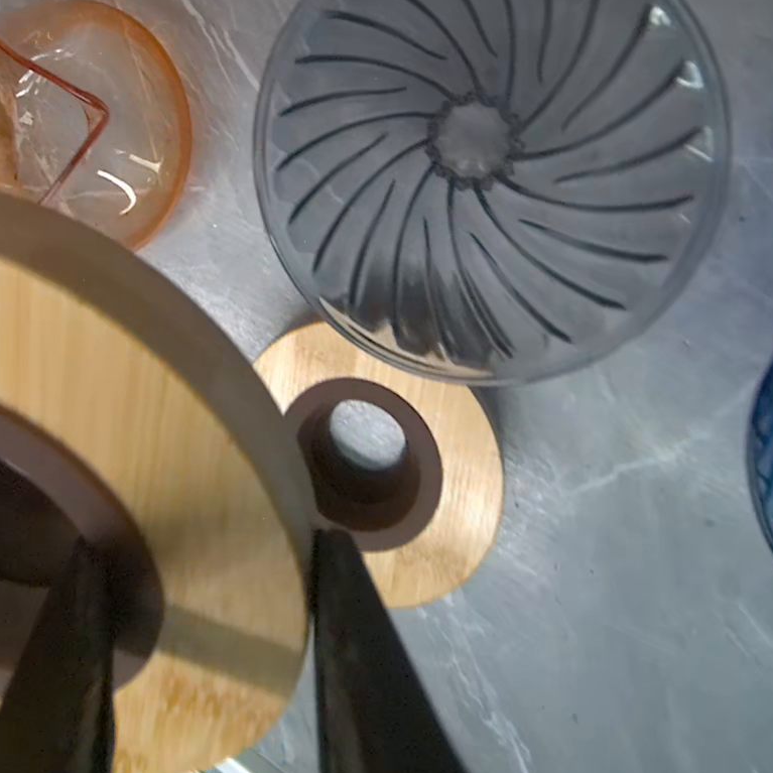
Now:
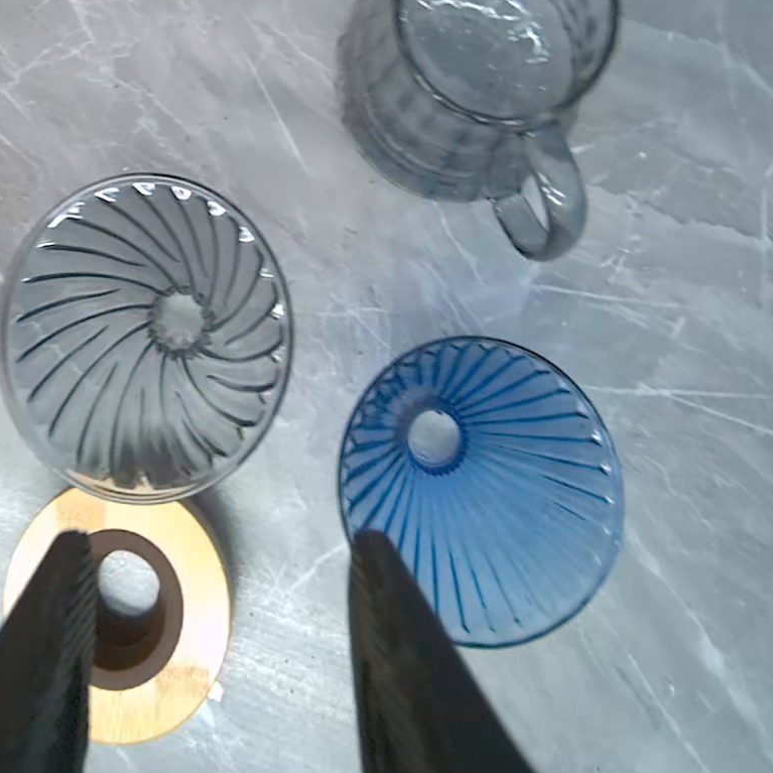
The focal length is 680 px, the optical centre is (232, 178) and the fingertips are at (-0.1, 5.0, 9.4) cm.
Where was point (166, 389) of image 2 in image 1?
[458, 229]
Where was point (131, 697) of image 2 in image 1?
[368, 560]
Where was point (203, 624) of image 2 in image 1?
[466, 506]
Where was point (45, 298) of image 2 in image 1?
[314, 88]
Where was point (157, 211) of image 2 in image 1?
out of view
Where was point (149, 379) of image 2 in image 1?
[434, 212]
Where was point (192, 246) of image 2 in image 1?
[537, 35]
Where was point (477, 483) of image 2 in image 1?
out of view
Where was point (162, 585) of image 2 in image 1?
[411, 447]
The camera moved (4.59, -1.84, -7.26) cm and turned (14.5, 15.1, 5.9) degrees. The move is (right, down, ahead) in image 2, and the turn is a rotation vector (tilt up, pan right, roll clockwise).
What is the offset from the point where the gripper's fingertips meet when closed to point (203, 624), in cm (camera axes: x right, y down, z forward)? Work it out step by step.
Match in image 1: (466, 506)
Lens distortion: small
With the camera's turn undone = (466, 506) rotated by (-14.5, -15.1, -5.9) degrees = (344, 700)
Disparity in x = 344 − 203 = 141 px
Pixels from centre = 344 − 232 = 112 px
Depth = (focal length × move right − pixels from centre × move ahead) / disparity = (680 × 4.59 − 112 × (-7.26)) / 141 = (3121.2 − (-813.12)) / 141 = 3934.32 / 141 = 27.9 cm
Right of the camera ≈ -1.2 cm
Down from the camera ≈ 17.1 cm
From the fingertips = (right, down, depth) − fingertips = (-1.2, 17.1, 27.9) − (-0.1, 5.0, 9.4) = (-1.1, 12.1, 18.5) cm
Between the fingers? no
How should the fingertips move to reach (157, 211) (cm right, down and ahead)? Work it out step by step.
Match in image 1: out of view, so can't triangulate
Estimated depth ≈ 26.5 cm
Right of the camera = (x − centre x) × depth / focal length = (157 − 232) × 26.5 / 680 = -2.9 cm
Down from the camera = (y − centre y) × depth / focal length = (211 − 178) × 26.5 / 680 = 1.3 cm
From the fingertips = (right, down, depth) − fingertips = (-2.9, 1.3, 26.5) − (-0.1, 5.0, 9.4) = (-2.8, -3.7, 17.1) cm
Between the fingers? no
